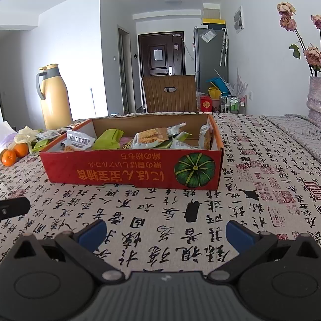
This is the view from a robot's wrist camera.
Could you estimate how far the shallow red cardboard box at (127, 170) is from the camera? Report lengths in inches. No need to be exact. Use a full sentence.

The estimated depth of the shallow red cardboard box at (127, 170) from the camera is 11 inches.

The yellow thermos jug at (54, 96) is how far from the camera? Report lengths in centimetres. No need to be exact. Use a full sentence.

From where the picture was taken, the yellow thermos jug at (54, 96) is about 67 centimetres away.

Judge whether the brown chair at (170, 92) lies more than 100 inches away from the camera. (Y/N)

N

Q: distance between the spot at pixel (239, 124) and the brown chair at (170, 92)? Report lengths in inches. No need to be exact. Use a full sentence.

From the spot at pixel (239, 124) to the brown chair at (170, 92) it is 31 inches.

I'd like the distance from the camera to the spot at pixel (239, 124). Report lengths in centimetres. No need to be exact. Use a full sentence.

The z-distance from the camera to the spot at pixel (239, 124) is 61 centimetres.

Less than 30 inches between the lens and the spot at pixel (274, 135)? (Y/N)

Y

